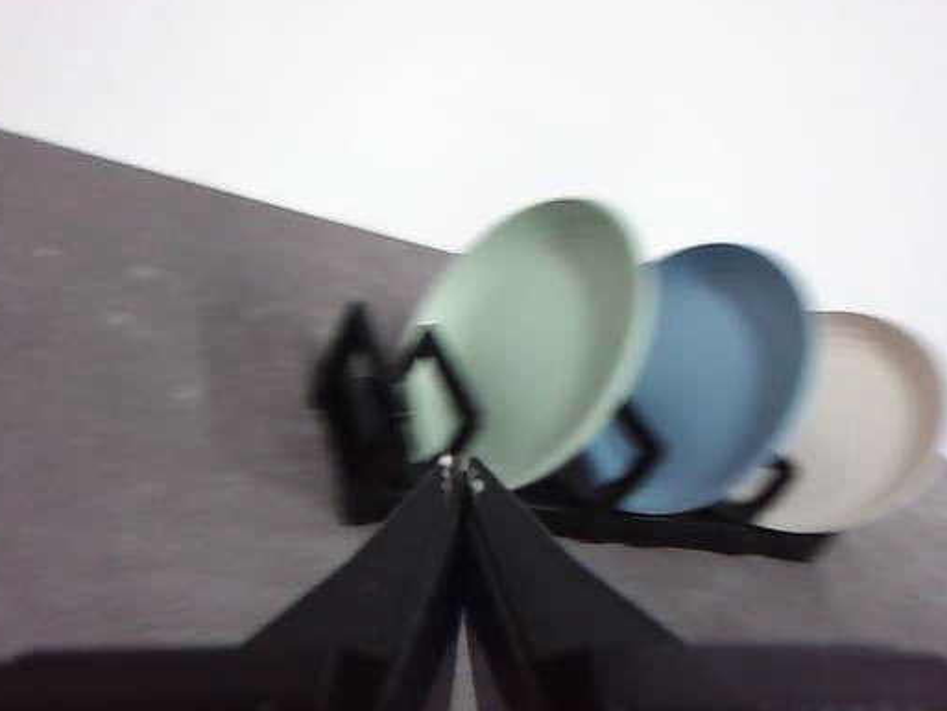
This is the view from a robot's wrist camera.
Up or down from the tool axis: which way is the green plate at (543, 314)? down
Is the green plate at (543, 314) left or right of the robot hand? right
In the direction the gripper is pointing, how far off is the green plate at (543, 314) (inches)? 15.7 inches
